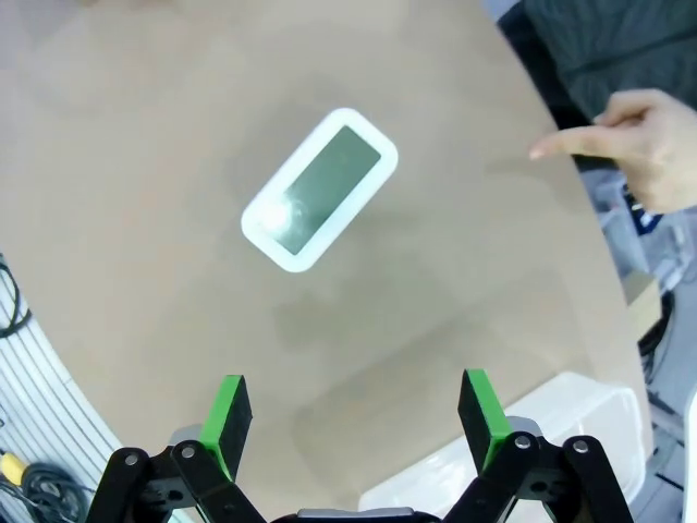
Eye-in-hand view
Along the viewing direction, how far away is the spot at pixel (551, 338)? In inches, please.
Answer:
approximately 15.8 inches
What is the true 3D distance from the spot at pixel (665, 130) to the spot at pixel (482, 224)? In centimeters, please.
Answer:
approximately 20.9 centimeters
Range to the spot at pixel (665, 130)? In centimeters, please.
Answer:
approximately 18.6 centimeters
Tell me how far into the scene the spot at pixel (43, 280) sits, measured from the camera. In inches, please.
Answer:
approximately 13.1 inches
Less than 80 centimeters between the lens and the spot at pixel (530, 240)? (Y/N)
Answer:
Y
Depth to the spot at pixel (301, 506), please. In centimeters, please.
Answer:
approximately 39.8 centimeters
